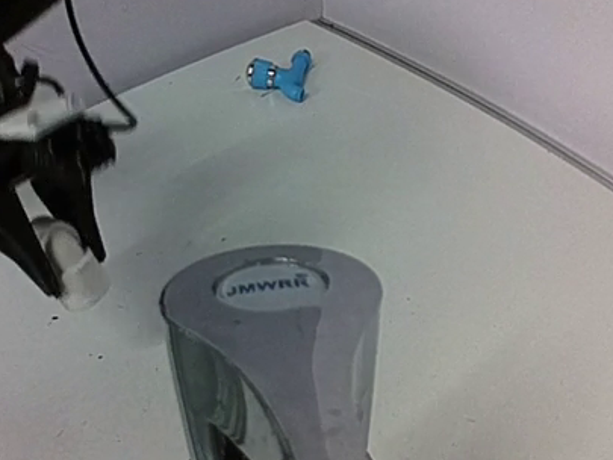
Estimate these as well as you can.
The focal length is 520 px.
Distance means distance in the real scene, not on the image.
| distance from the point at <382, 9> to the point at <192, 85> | 12.4 inches |
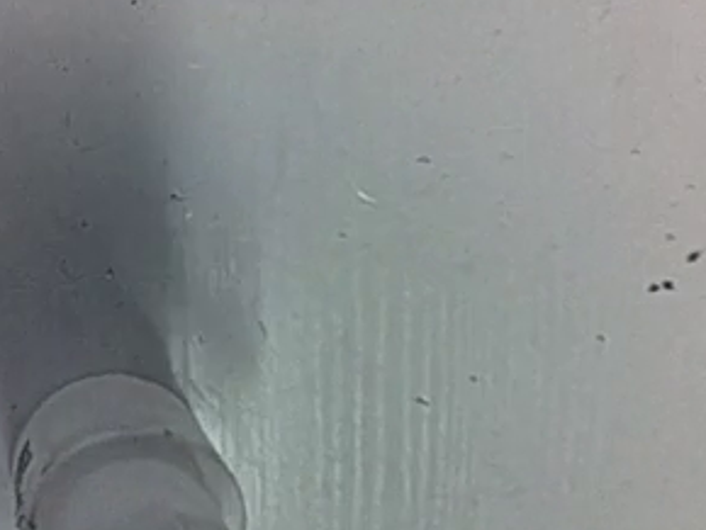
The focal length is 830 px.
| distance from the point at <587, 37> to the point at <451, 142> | 1.7 inches |
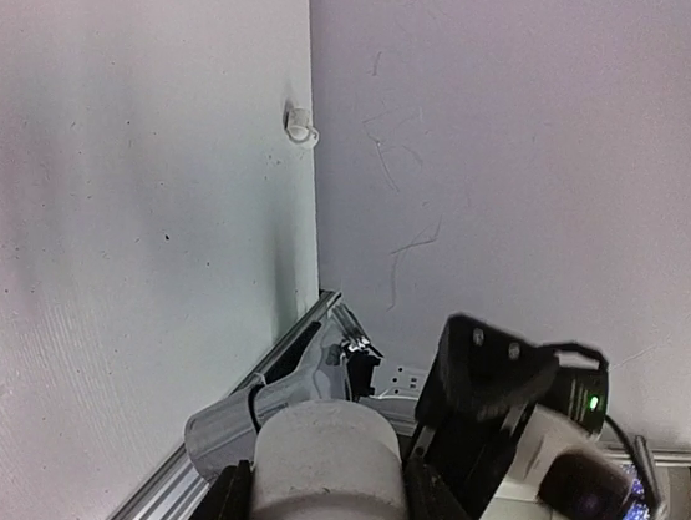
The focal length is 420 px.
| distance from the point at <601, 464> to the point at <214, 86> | 20.0 inches |
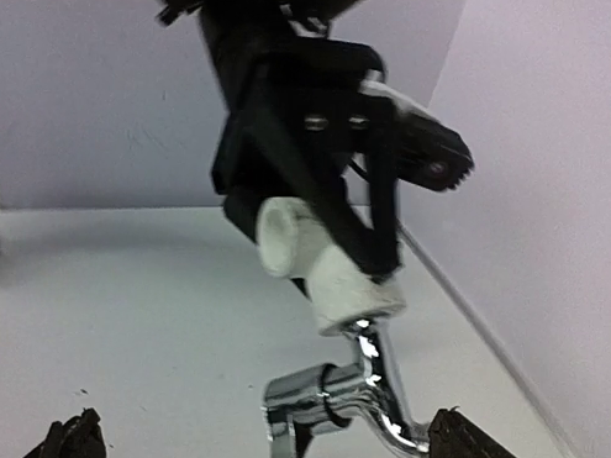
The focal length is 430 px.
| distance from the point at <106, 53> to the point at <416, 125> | 18.2 inches |
